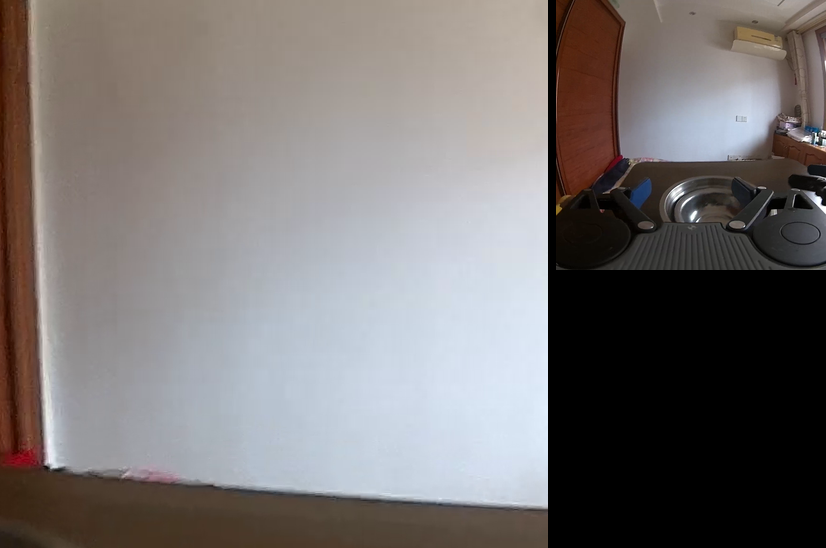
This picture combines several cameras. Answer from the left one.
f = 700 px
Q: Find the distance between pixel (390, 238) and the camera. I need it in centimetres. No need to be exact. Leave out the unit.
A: 202
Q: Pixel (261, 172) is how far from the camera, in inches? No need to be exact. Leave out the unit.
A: 84
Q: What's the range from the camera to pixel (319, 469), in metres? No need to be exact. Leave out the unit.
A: 2.08
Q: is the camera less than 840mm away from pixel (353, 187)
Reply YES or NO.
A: NO
